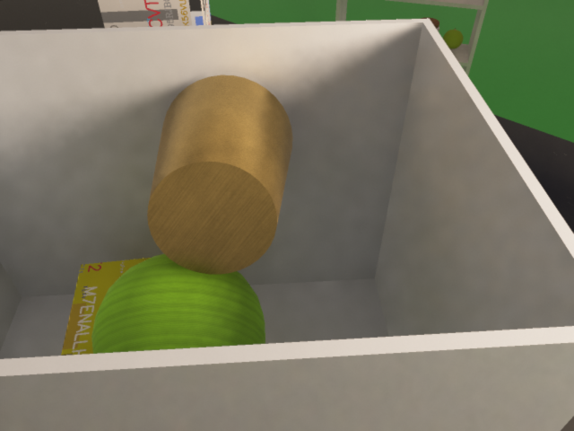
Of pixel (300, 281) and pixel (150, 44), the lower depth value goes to pixel (150, 44).
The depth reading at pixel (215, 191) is 0.20 m.
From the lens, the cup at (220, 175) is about 0.20 m away.
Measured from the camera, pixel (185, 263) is 0.22 m away.
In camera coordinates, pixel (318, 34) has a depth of 0.27 m.
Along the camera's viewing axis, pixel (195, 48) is 0.27 m out.
